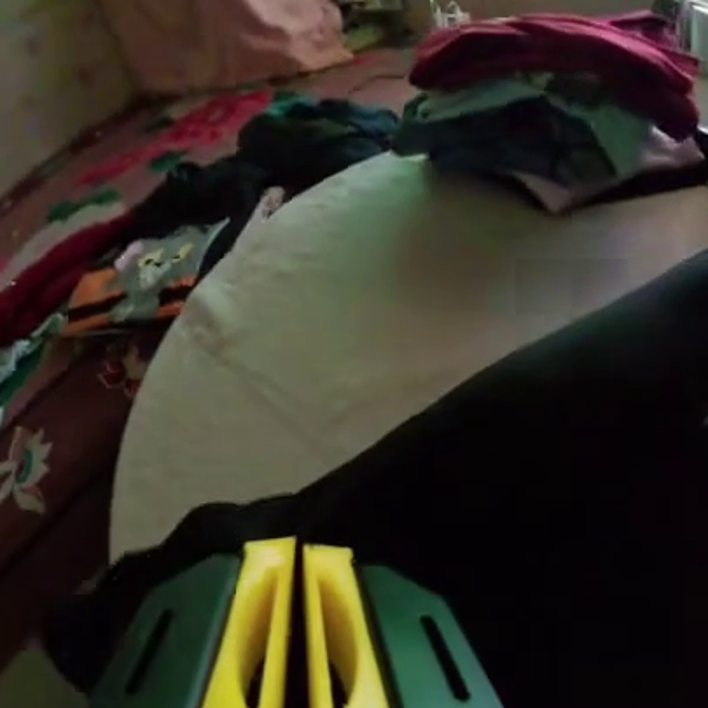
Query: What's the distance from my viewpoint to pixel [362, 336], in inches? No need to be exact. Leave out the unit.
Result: 22
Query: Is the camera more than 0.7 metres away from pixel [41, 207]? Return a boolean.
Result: true
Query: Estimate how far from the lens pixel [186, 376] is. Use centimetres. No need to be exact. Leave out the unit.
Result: 59
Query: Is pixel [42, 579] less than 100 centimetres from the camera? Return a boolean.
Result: true
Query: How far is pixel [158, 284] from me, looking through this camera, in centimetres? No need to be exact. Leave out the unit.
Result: 76
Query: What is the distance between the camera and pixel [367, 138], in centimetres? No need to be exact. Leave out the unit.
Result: 98
